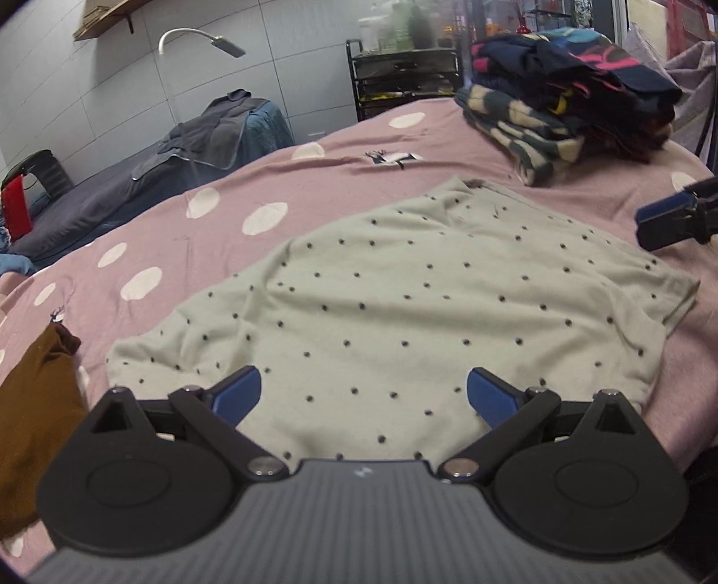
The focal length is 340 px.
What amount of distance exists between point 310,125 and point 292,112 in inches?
4.04

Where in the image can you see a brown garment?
(32, 404)

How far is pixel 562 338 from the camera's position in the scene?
0.535 ft

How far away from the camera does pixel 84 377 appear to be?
9.94 inches

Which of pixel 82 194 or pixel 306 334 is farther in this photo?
pixel 82 194

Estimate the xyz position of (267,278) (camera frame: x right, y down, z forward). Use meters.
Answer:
(-0.072, -0.010, 0.249)

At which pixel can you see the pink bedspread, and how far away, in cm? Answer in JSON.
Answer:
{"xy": [225, 202], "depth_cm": 46.9}

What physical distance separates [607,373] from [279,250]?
24.4 centimetres

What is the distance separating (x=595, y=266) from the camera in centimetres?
19.8

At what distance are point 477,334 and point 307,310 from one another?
11.6cm

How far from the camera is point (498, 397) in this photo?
105 mm

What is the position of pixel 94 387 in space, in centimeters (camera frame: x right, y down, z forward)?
(-26.0, 9.3, 24.0)

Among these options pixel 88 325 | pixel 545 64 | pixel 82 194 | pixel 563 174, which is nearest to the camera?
pixel 545 64

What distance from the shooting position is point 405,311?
8.30 inches

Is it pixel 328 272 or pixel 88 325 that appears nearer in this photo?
pixel 328 272

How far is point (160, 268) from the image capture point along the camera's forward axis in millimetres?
381

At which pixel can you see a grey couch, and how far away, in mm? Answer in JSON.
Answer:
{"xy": [101, 193], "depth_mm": 851}

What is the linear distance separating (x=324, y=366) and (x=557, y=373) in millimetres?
135

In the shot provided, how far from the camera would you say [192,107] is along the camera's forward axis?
4.075 ft

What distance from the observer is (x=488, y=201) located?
287mm
